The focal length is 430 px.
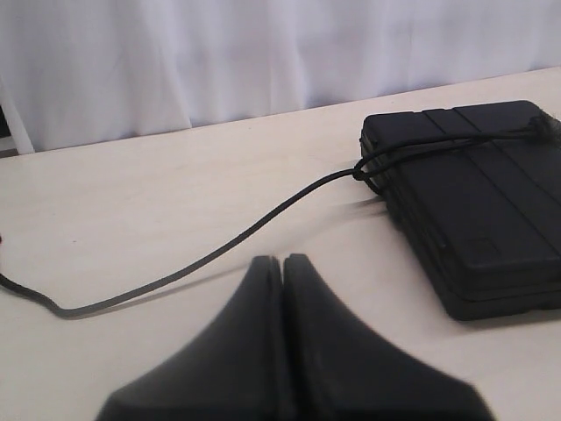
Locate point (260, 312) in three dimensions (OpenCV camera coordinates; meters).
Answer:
(-0.004, 0.026, 0.092)

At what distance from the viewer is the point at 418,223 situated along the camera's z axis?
0.38 metres

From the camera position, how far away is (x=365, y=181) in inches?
18.92

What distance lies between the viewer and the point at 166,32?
0.59 metres

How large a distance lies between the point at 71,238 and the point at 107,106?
9.62 inches

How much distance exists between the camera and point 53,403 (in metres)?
0.30

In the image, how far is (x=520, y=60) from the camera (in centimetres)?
79.5

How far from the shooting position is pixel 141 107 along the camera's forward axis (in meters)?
0.64

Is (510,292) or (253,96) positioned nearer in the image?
(510,292)

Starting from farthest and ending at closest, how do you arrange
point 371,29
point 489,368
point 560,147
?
point 371,29 > point 560,147 > point 489,368

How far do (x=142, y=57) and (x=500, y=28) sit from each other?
1.944ft

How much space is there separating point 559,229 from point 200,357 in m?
0.35

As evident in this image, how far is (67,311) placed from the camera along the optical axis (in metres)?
0.37

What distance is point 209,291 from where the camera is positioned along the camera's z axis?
1.241 feet

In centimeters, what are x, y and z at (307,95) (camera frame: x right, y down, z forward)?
(4.7, -15.8, 71.3)

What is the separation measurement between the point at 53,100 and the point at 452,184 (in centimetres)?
52.5

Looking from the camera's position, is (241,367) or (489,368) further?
(489,368)

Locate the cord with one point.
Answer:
(240, 239)
